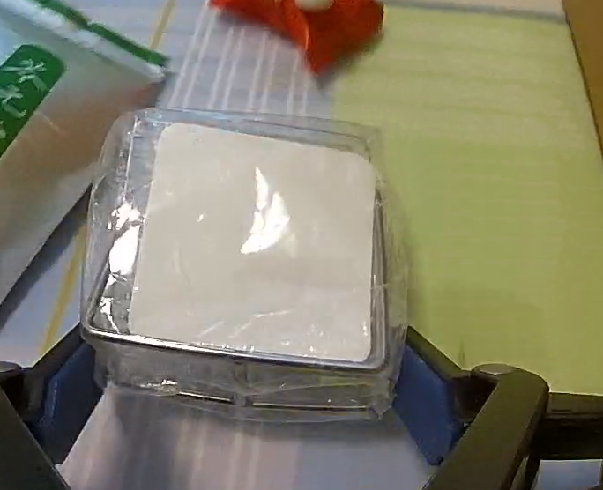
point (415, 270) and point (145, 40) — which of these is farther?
point (145, 40)

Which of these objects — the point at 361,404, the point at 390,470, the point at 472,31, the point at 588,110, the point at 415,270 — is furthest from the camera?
the point at 472,31

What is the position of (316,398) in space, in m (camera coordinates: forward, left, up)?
(0.132, -0.003, -0.031)

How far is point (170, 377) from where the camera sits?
12.8cm

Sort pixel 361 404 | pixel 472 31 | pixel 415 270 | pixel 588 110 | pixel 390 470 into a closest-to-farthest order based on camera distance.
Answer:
1. pixel 361 404
2. pixel 390 470
3. pixel 415 270
4. pixel 588 110
5. pixel 472 31

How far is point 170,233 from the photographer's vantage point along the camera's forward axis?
134 mm

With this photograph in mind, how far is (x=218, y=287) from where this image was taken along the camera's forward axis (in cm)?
13.1

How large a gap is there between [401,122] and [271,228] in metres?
0.113

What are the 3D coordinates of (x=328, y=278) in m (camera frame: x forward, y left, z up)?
(0.134, -0.005, -0.007)

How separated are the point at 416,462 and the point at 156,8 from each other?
210mm

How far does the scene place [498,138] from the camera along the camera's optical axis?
0.230 m

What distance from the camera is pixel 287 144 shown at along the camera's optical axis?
145 millimetres

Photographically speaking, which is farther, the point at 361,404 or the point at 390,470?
the point at 390,470

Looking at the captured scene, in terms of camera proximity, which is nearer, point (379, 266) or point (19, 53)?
point (379, 266)

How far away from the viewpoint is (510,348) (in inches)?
7.33

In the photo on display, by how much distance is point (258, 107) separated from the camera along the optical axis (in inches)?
9.33

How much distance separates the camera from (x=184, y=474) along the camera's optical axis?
0.544 ft

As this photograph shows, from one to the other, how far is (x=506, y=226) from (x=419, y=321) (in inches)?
1.83

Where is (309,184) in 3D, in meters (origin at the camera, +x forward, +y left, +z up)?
(0.142, -0.002, 0.013)

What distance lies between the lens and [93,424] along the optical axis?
6.77 inches

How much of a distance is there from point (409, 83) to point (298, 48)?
0.153 ft

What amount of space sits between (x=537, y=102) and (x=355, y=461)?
0.499 ft

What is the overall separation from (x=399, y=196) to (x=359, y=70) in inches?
2.41
